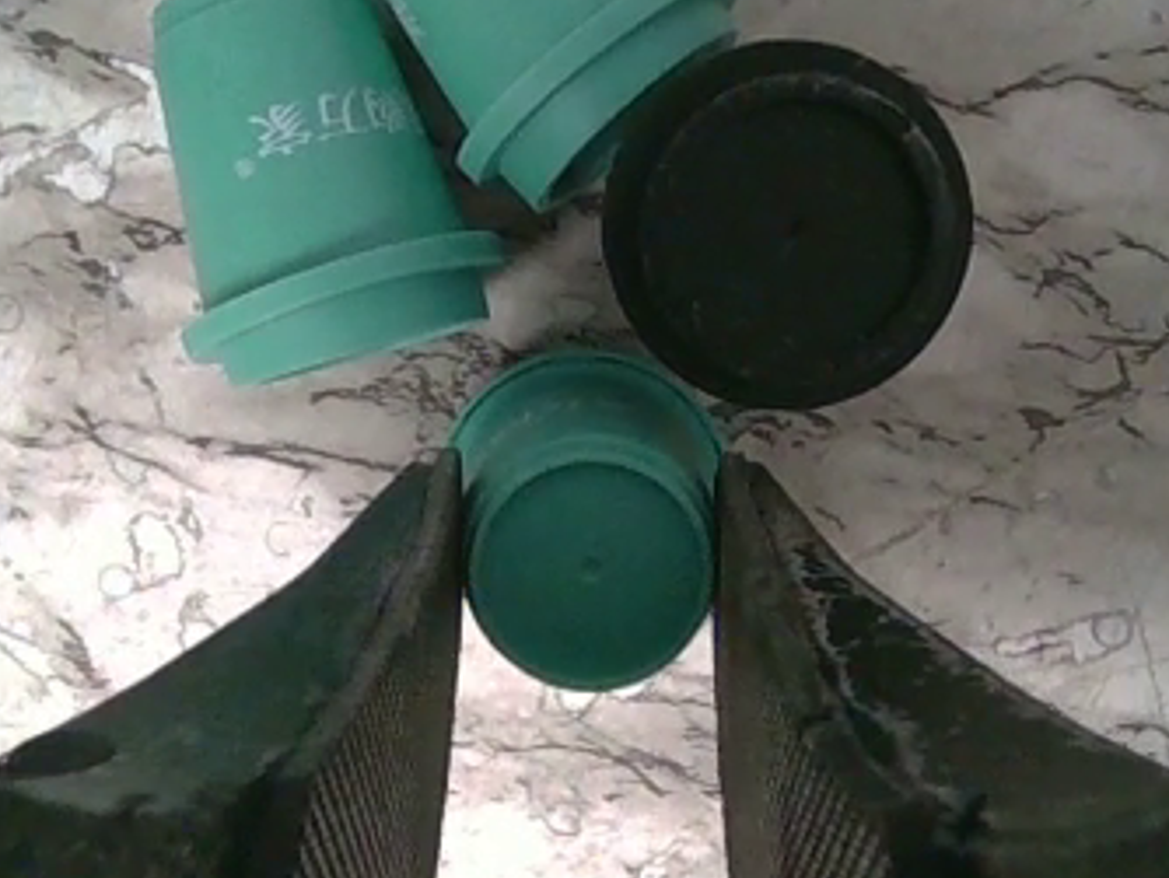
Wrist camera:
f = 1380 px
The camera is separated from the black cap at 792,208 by 0.13 m.
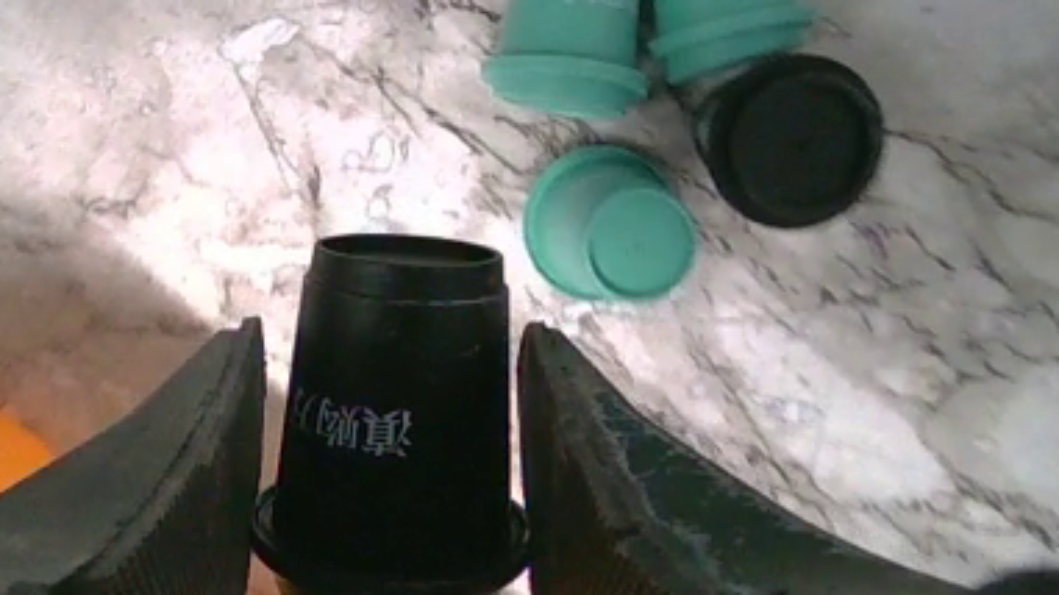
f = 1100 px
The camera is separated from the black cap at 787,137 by 0.22 m.
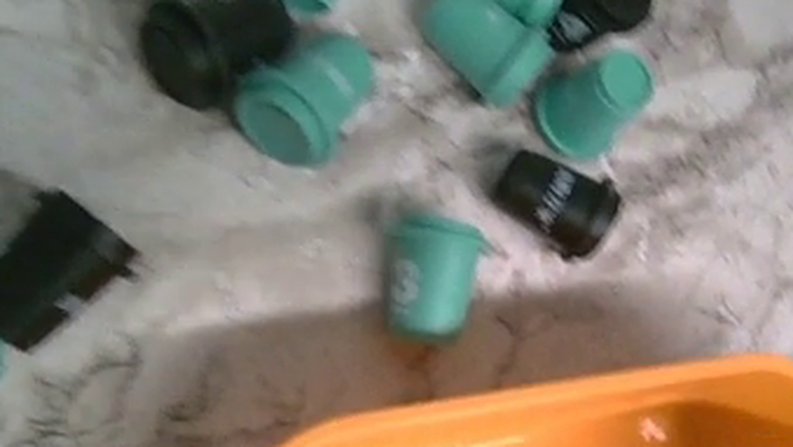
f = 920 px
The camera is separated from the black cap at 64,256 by 0.25 m.
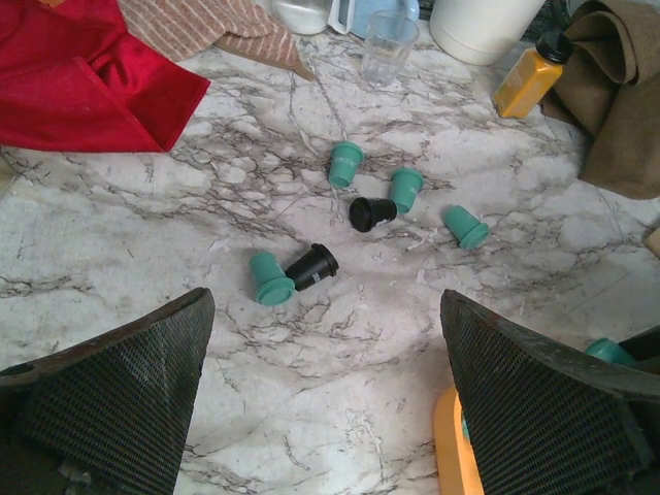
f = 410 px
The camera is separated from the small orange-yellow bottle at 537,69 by 0.49 m.
